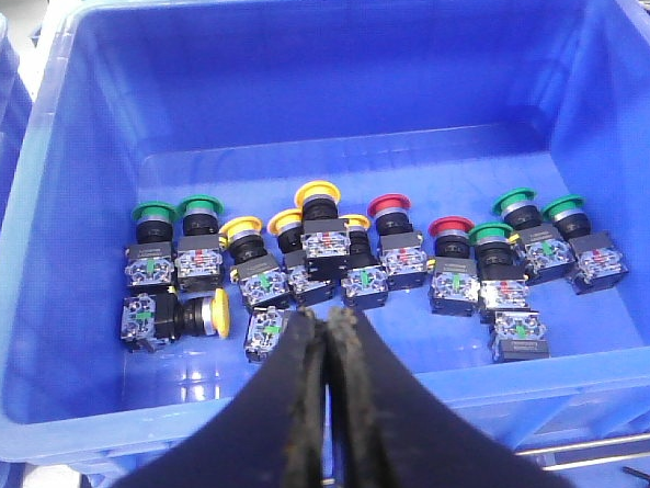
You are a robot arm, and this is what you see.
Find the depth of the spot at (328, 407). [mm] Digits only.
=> 121
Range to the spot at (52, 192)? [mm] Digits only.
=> 316
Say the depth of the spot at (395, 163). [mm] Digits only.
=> 520
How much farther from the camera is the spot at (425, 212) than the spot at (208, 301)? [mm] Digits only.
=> 83
